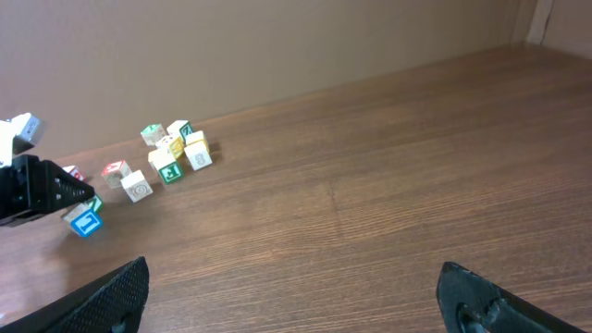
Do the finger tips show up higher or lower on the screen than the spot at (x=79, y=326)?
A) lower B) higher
B) higher

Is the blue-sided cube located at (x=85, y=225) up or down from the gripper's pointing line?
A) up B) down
B) down

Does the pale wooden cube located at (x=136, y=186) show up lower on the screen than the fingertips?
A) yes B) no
B) no

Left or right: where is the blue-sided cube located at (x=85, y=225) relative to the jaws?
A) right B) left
B) left

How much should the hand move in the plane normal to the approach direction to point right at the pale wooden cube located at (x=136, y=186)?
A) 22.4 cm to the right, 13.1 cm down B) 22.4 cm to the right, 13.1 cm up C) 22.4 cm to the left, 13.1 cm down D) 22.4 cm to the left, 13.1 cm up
C) 22.4 cm to the left, 13.1 cm down

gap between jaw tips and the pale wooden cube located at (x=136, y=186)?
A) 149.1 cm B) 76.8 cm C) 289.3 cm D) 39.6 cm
D) 39.6 cm

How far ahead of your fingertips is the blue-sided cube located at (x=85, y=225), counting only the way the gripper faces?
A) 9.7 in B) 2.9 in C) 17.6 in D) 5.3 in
A) 9.7 in

